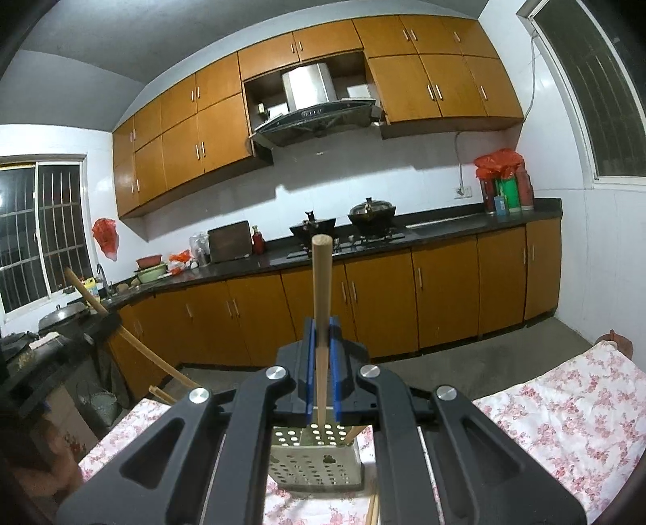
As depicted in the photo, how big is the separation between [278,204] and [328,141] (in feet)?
2.140

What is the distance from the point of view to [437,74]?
47.11 inches

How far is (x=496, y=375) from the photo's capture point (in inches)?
39.96

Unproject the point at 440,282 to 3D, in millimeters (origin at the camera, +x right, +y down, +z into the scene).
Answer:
(688, 112, 1319)

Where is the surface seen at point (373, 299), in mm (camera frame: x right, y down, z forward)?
(302, 209, 1405)

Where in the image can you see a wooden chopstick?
(321, 291)

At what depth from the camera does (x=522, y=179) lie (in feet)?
4.369

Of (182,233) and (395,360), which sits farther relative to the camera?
(182,233)

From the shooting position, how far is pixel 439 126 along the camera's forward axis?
146.4cm

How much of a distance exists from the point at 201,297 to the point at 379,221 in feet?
4.296

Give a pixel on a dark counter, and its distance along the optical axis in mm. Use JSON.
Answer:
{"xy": [444, 230], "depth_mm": 1354}

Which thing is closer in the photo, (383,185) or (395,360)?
(395,360)

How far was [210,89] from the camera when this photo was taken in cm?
144.6

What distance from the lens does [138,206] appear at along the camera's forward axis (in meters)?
1.781

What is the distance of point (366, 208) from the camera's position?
4.898ft

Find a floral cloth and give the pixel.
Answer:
[565, 408]

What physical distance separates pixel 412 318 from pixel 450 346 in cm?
38.1

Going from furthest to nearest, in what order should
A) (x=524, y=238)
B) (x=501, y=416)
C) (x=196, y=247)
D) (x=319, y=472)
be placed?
(x=196, y=247) > (x=524, y=238) > (x=501, y=416) > (x=319, y=472)

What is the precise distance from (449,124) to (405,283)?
3.945 ft

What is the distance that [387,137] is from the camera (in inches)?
66.51
